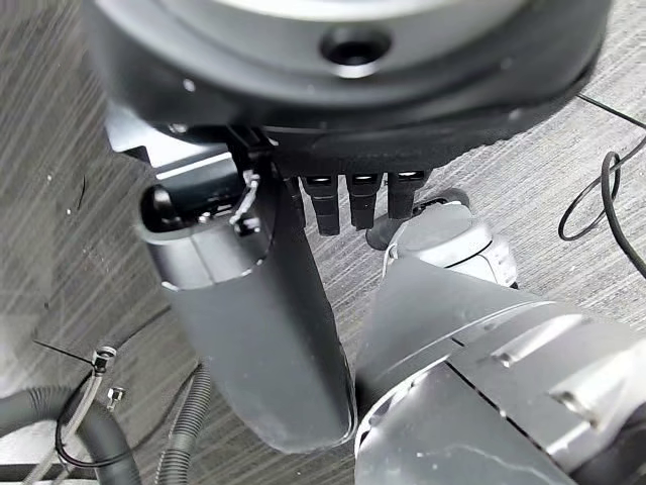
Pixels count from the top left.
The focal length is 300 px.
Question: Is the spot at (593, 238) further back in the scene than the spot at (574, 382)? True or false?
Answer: true

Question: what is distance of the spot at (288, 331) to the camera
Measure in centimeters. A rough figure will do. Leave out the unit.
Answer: 8

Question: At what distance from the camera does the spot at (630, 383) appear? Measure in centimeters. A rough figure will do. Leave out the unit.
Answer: 9

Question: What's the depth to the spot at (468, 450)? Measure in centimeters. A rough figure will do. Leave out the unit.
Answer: 10

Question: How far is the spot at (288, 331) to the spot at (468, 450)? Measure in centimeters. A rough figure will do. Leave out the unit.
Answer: 7

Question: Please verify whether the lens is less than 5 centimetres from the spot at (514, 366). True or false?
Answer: false

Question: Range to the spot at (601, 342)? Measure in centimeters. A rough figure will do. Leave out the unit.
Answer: 11

